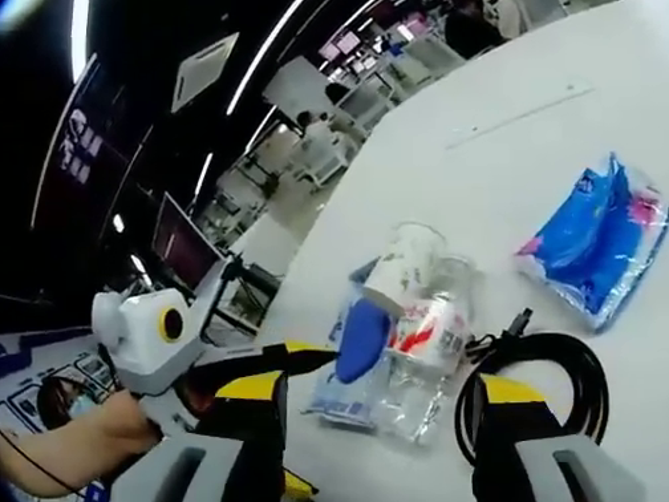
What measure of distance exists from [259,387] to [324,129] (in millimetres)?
3092

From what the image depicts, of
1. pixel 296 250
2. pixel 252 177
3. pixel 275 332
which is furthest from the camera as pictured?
pixel 252 177

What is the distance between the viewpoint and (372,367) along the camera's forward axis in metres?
0.282

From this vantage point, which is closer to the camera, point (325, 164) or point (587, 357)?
point (587, 357)

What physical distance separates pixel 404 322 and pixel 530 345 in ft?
0.342

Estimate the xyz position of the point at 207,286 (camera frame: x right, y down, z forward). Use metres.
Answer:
(-0.361, 0.096, 0.731)

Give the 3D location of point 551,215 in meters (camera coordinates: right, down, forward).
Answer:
(0.208, -0.036, 0.209)

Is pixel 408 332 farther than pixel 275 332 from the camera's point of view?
No

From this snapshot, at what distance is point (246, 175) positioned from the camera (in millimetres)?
5217

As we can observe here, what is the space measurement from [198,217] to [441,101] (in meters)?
5.303

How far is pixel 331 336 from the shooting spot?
380 millimetres

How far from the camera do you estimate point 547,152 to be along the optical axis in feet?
0.832

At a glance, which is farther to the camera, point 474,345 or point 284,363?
point 284,363

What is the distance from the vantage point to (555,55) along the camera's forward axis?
34.5 cm

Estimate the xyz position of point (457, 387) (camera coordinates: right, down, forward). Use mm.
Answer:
(98, 113, 195)

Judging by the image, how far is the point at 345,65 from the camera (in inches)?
126.02

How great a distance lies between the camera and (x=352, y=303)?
38.1 centimetres

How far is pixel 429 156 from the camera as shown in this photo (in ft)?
1.650

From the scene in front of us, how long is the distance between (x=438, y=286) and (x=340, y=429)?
0.191 m

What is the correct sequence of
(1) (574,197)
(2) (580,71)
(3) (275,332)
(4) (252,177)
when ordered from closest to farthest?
(1) (574,197), (2) (580,71), (3) (275,332), (4) (252,177)

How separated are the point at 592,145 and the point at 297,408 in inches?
19.90

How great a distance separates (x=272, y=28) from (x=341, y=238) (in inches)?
185.15

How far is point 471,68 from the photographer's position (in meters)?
0.670
